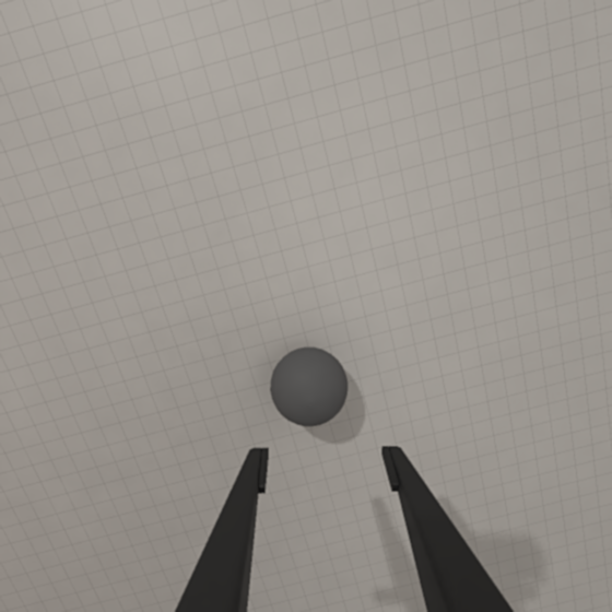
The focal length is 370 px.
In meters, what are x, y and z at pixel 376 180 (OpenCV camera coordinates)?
(0.051, -0.091, 0.270)

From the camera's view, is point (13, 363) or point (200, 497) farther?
point (200, 497)

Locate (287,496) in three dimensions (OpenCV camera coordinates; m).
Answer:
(-0.016, 0.166, 0.325)

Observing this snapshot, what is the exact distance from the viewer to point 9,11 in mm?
240

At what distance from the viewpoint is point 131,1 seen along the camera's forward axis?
0.241m

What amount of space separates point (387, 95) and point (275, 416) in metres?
0.256

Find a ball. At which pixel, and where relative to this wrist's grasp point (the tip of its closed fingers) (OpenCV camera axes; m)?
(308, 386), offset (-0.006, -0.003, 0.100)

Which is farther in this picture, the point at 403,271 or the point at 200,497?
the point at 200,497

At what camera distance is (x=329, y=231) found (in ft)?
0.908

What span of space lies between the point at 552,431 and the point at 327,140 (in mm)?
303

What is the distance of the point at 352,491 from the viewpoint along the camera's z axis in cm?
32.6

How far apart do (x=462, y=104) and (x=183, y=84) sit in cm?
19.4

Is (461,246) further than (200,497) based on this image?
No

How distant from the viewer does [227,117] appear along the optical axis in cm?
25.8

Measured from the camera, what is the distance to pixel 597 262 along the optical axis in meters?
0.289

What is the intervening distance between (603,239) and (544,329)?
8.0 centimetres

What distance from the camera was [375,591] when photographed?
35.0 centimetres

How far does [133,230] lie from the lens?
27.2cm
